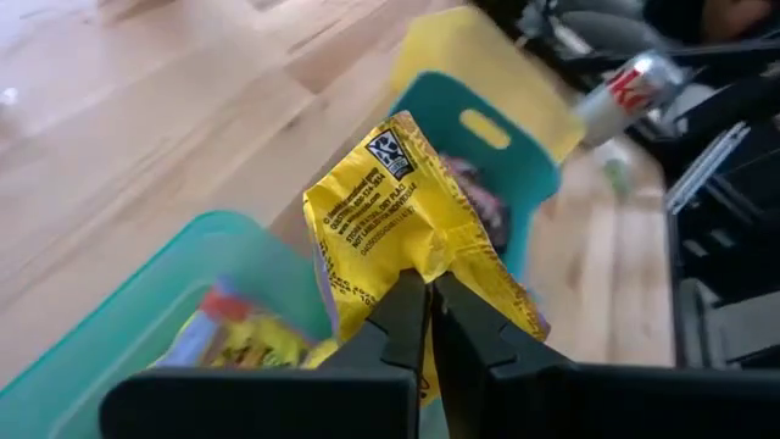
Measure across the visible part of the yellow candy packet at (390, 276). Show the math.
Real size ≈ 4.8 cm
Endpoints: (334, 312), (478, 220)
Apparent size = √((478 - 334)² + (312 - 220)²) = 171 px
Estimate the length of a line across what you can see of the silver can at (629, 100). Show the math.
Real size ≈ 6.2 cm
Endpoints: (613, 74), (640, 116)
Apparent size = √((640 - 613)² + (116 - 74)²) = 50 px
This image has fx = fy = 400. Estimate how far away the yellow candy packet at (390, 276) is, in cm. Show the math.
Distance = focal length × real size / apparent size = 400 × 4.8 / 171 = 11.2 cm
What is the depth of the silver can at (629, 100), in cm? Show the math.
Distance = focal length × real size / apparent size = 400 × 6.2 / 50 = 49.6 cm
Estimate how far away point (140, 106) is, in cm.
26.5
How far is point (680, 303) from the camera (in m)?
0.473
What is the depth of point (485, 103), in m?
0.320
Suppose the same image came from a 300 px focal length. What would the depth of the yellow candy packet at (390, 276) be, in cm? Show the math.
Distance = focal length × real size / apparent size = 300 × 4.8 / 171 = 8.4 cm
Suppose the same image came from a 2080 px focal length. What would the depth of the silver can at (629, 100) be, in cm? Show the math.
Distance = focal length × real size / apparent size = 2080 × 6.2 / 50 = 257.9 cm
